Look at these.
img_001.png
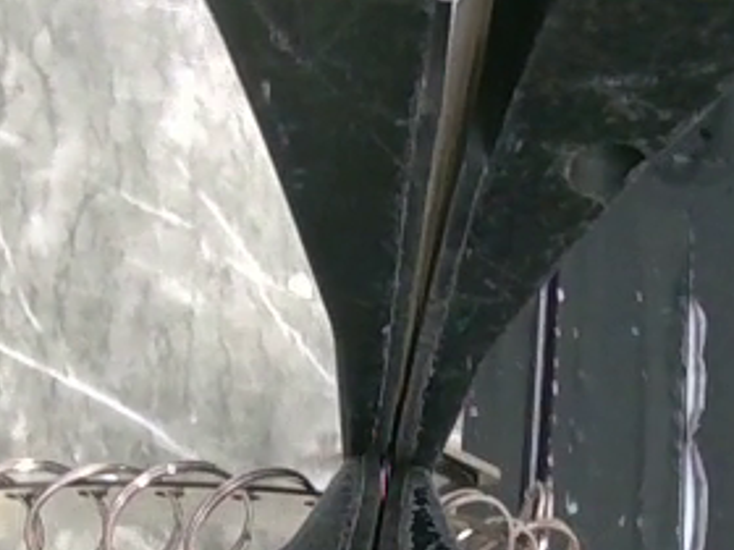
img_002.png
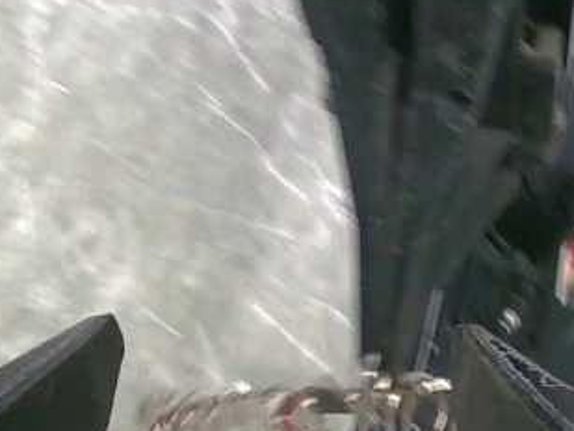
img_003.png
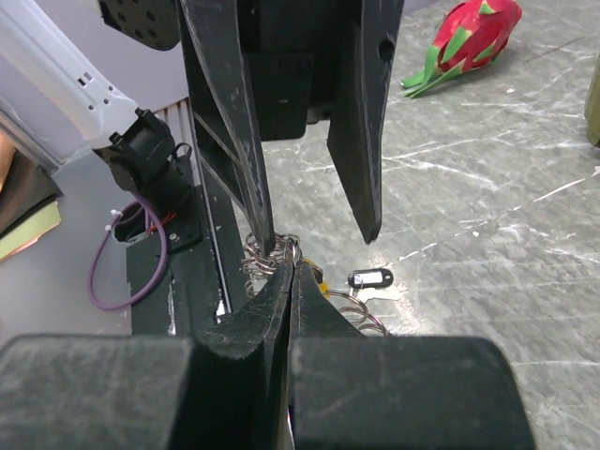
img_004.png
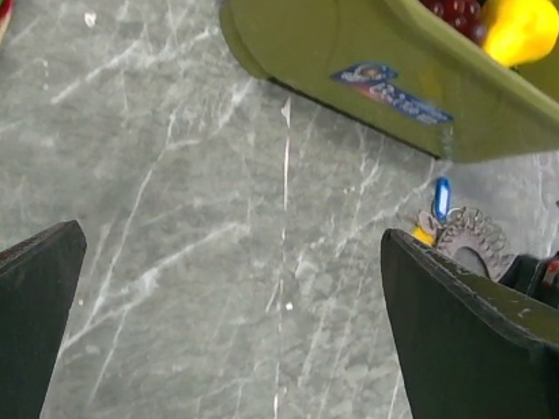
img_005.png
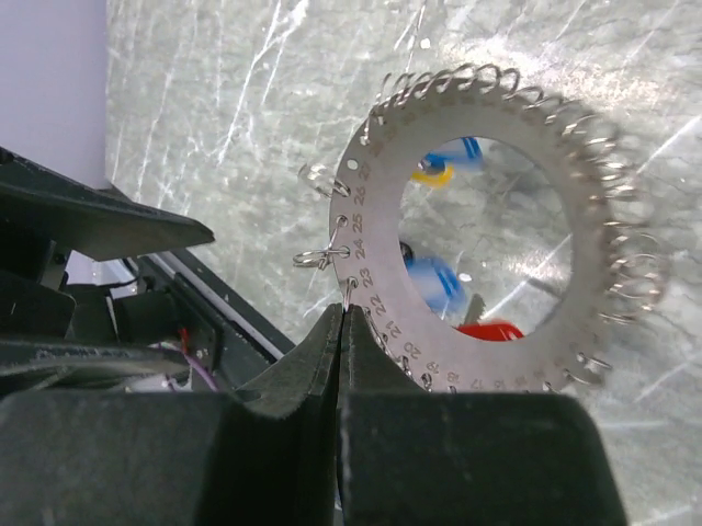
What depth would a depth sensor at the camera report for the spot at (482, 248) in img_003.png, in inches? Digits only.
15.3
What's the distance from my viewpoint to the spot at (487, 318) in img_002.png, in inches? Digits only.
19.4
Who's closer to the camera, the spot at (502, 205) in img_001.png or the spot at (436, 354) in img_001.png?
spot at (502, 205) in img_001.png
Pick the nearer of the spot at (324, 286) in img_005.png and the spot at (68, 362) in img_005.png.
spot at (68, 362) in img_005.png
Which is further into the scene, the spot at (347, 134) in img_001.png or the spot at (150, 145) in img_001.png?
spot at (150, 145) in img_001.png
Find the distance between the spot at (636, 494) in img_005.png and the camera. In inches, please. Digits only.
8.4
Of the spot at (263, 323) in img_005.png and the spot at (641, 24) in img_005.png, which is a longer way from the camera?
spot at (263, 323) in img_005.png
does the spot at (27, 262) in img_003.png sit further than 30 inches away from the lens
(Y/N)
N
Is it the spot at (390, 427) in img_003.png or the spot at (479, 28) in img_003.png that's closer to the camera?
spot at (390, 427) in img_003.png
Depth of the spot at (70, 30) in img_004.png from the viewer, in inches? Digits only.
13.4
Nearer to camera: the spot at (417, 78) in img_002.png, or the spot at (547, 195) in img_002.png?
spot at (417, 78) in img_002.png
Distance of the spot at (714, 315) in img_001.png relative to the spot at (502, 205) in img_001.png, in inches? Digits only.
14.7
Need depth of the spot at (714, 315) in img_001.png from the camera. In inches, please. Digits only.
17.7
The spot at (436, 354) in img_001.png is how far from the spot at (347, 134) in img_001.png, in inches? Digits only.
1.5
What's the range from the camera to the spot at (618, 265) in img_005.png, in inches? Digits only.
7.9
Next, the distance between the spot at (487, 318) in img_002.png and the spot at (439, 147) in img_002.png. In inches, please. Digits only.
13.4
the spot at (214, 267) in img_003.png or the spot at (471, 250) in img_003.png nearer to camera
spot at (471, 250) in img_003.png
